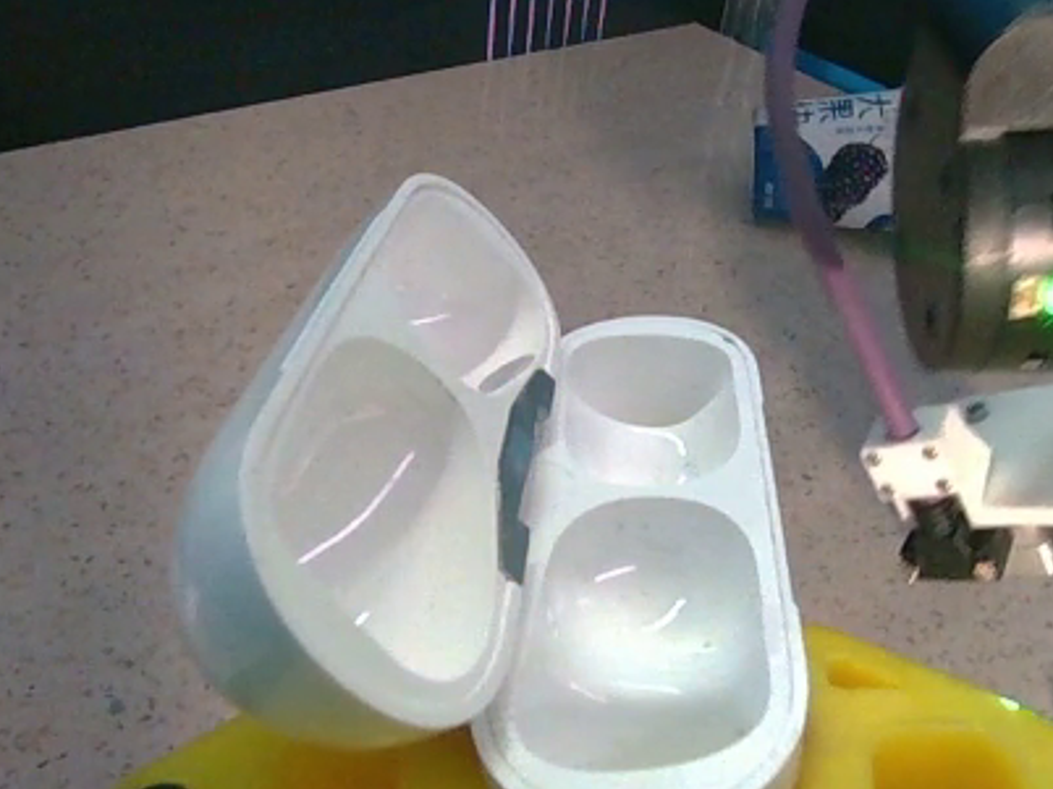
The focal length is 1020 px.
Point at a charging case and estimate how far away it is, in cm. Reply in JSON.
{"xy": [462, 515], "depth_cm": 6.9}
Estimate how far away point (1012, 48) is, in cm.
14.6
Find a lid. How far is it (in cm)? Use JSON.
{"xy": [404, 404], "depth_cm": 7.2}
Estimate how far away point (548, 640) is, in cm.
6.8
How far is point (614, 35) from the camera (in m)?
0.828
